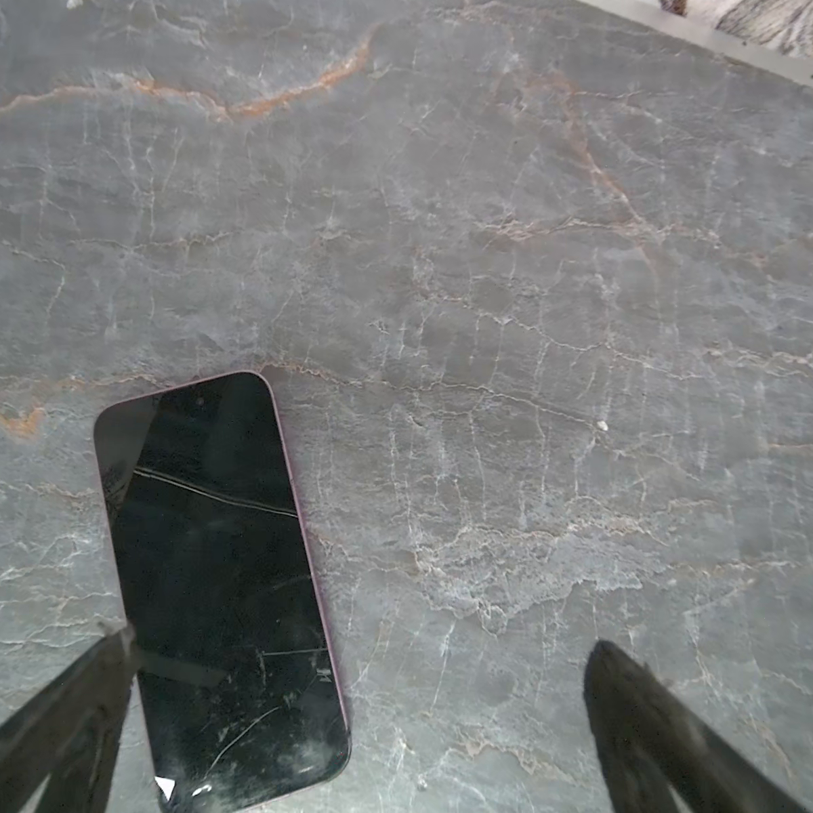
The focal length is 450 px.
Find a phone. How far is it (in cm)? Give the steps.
Position in the image: (244, 721)
Opposite edges: (126, 615), (312, 574)
Apparent span = sqrt((312 - 126)^2 + (615 - 574)^2) = 190 px
Real span ≈ 7.1 cm
Depth = focal length * real span / apparent span = 450 * 7.1 / 190 = 16.8 cm
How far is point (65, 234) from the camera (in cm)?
19.6
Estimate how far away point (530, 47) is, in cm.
22.8
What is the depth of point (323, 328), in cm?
19.9
